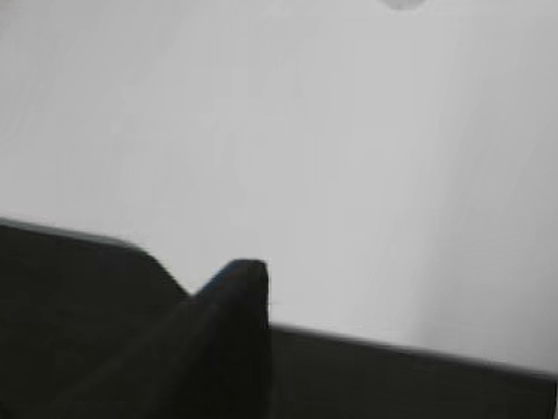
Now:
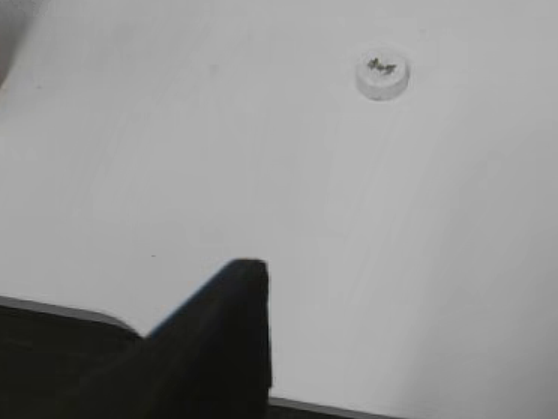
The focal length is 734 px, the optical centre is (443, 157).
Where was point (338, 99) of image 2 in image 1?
[352, 8]
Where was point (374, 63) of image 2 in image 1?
out of view
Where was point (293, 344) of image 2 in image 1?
[306, 269]
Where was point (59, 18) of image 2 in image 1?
out of view
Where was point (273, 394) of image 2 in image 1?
[287, 318]
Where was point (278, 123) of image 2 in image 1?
[289, 34]
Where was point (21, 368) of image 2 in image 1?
[59, 248]
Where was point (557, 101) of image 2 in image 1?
out of view
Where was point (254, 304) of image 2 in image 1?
on the gripper
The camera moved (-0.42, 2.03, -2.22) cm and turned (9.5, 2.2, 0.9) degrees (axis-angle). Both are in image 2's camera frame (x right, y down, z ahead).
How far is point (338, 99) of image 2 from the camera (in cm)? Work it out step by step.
Match in image 1: (352, 8)
Lens distortion: small
Corrected for the turn = (352, 8) rotated by (-9.5, -2.2, -0.9) degrees = (324, 133)
Disparity in y = 133 - 99 = 34 px
Pixels from centre = 133 - 157 = -24 px
Depth = (focal length × move down - pixels from centre × move ahead) / disparity = (734 × 2.03 - (-24) × (-2.22)) / 34 = (1490.02 - 53.28) / 34 = 1436.74 / 34 = 42.3 cm
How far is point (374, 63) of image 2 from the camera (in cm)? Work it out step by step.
Match in image 1: out of view, so can't triangulate
Estimated depth ≈ 42.8 cm
